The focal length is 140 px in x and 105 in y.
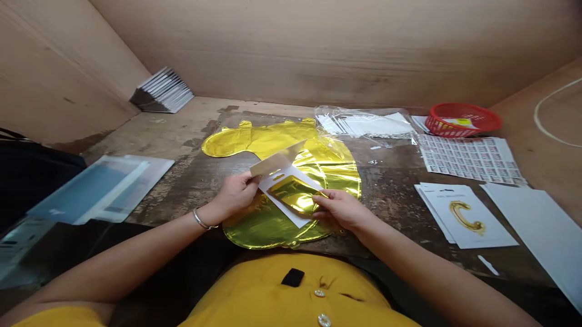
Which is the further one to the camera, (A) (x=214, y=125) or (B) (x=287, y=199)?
(A) (x=214, y=125)

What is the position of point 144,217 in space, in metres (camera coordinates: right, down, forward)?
(-0.293, 0.148, 0.300)

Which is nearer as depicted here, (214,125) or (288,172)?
(288,172)

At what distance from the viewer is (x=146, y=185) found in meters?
0.34

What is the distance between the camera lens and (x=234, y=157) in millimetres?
397

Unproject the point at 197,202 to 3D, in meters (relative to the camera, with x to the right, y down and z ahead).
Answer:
(-0.195, 0.113, 0.321)

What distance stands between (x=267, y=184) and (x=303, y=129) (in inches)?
10.19

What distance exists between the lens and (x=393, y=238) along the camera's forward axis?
8.01 inches

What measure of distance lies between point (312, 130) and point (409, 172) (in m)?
0.30

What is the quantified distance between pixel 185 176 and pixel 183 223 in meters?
0.18

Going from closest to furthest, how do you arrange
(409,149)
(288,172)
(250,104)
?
(288,172)
(409,149)
(250,104)

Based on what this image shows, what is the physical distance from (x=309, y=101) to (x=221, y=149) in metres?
0.39

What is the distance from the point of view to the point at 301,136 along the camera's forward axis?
1.442 feet

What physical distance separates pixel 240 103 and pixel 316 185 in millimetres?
501

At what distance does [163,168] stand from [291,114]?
44.6cm

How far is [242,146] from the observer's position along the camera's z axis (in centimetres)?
42.0

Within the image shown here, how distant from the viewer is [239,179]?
26.6 cm

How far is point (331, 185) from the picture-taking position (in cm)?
34.4

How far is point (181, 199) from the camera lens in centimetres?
32.3

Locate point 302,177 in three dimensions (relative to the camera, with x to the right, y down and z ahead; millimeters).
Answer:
(44, 44, 353)

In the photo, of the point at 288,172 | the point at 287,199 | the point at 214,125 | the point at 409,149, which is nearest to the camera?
the point at 287,199

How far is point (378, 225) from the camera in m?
0.21

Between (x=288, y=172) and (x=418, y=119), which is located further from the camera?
(x=418, y=119)
